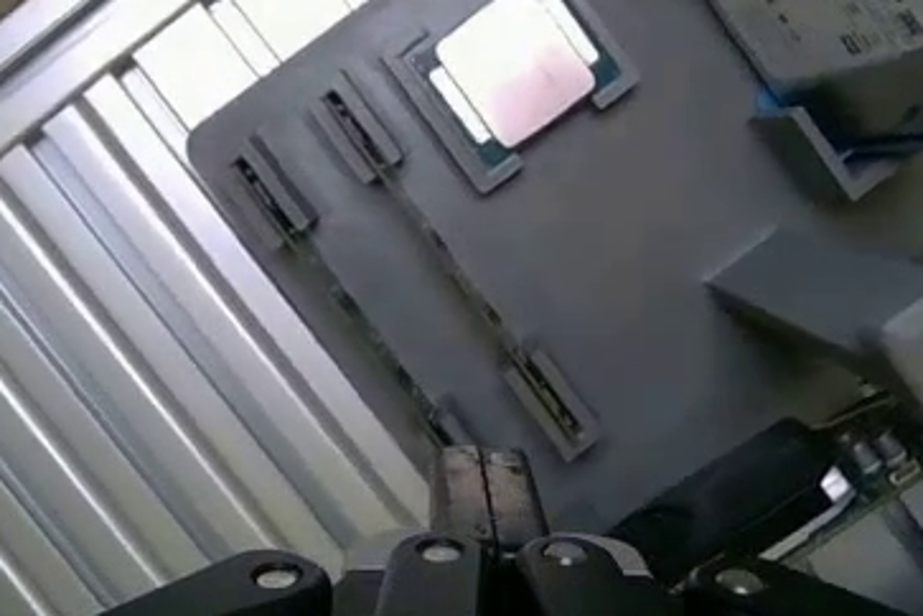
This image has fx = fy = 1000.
Where along the depth axis is the processor chip seen at x=514, y=67, counting from the camera?
[1] 1204 millimetres
[2] 324 millimetres
[3] 777 millimetres
[4] 501 millimetres
[2] 324 millimetres
how wide the processor chip seen at x=514, y=67 is?
[1] 11 millimetres
[2] 50 millimetres
[3] 18 millimetres
[4] 30 millimetres
[2] 50 millimetres
